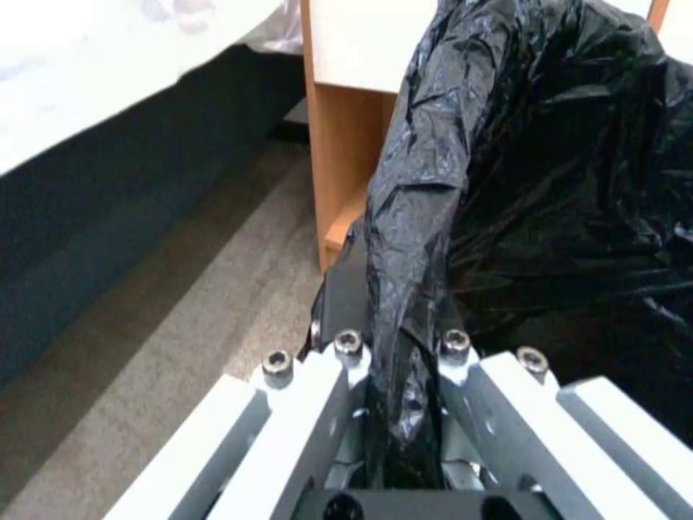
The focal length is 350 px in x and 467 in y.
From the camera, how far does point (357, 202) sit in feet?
2.354

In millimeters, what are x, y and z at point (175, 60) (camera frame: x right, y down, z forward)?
(-170, -152, 344)

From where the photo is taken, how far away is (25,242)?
0.308m

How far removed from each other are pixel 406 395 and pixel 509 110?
0.396 feet

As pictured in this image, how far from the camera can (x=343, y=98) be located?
24.01 inches

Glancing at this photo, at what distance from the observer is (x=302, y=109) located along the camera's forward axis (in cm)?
103.7

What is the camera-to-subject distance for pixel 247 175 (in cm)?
93.1

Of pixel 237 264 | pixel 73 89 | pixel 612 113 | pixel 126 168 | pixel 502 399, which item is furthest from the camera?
pixel 237 264

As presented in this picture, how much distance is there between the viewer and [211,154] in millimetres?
515

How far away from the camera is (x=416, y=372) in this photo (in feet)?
0.297

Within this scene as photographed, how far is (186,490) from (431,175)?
9.0 centimetres

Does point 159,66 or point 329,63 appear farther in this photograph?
point 329,63

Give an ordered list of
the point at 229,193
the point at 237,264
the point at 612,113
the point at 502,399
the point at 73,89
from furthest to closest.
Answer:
the point at 229,193, the point at 237,264, the point at 73,89, the point at 612,113, the point at 502,399

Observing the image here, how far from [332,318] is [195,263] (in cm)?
68.1

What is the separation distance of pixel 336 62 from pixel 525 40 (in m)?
0.396

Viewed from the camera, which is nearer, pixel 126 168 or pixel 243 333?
pixel 126 168

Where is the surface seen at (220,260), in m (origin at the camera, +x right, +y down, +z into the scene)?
(-0.261, -0.008, 0.718)

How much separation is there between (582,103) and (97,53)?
33.1cm

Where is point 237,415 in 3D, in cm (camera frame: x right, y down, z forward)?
(-2.4, 2.4, 7.6)

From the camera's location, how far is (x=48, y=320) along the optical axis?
1.129 feet

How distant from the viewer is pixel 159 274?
698 mm

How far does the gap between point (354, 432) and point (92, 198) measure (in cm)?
38.2

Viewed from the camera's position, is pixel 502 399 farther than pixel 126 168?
No
